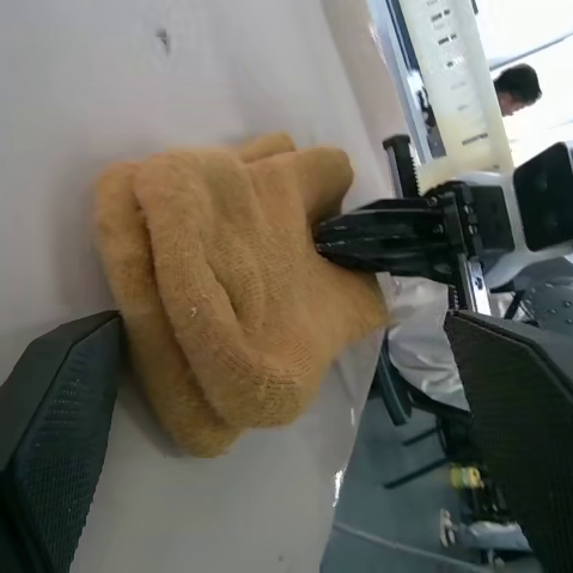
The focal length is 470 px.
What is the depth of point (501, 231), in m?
0.220
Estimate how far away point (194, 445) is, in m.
0.101
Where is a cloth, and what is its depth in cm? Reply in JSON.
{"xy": [231, 352], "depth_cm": 9.6}
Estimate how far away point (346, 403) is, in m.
0.203
